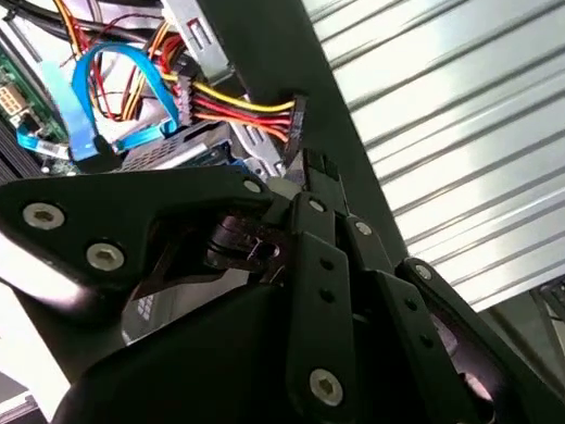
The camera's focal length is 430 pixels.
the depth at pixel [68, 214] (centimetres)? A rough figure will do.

8cm.

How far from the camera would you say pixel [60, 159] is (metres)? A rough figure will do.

0.34m.

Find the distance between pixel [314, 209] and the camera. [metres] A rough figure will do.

0.13m.

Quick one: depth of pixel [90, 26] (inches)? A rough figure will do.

10in.

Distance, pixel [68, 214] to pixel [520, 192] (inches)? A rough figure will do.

18in.

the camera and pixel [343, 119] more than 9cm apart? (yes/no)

Yes.

